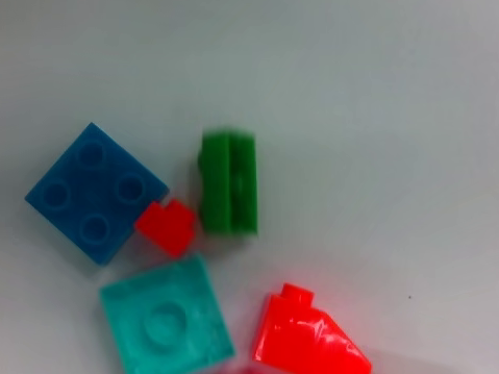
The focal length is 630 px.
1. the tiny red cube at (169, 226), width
around 1.6 cm
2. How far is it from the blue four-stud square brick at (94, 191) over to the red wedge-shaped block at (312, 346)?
around 7.5 cm
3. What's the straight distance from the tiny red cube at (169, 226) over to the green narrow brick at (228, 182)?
around 2.1 cm
